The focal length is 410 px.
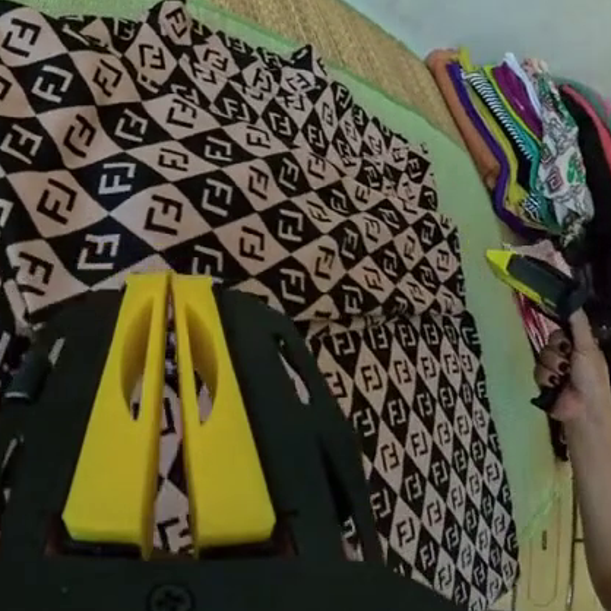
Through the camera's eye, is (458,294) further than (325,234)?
Yes

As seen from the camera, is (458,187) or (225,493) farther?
(458,187)

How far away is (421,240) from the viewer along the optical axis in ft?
1.424

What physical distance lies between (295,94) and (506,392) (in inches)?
18.92

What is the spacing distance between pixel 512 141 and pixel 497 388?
533mm

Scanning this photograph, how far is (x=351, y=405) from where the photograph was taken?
0.323 metres

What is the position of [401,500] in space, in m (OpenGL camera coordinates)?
(0.089, -0.162, -0.334)

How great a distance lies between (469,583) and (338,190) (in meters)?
0.425

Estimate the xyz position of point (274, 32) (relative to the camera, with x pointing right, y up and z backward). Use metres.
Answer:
(-0.019, 0.332, -0.445)

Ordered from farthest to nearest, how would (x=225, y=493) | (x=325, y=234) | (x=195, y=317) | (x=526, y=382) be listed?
1. (x=526, y=382)
2. (x=325, y=234)
3. (x=195, y=317)
4. (x=225, y=493)

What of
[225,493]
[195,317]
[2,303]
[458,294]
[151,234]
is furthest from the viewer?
[458,294]

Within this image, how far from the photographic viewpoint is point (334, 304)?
1.022ft

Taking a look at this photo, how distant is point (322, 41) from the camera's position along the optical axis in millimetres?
529

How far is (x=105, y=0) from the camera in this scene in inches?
10.92

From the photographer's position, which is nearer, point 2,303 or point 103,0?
point 2,303

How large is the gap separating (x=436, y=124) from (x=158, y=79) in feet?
1.993

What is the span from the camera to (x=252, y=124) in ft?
1.115

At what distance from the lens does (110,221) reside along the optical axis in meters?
0.202

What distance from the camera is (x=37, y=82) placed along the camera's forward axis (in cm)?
18.0

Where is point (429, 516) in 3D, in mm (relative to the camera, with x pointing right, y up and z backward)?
(124, -190, -356)

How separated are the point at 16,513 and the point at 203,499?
3.3cm

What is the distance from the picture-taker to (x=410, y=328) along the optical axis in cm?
41.6
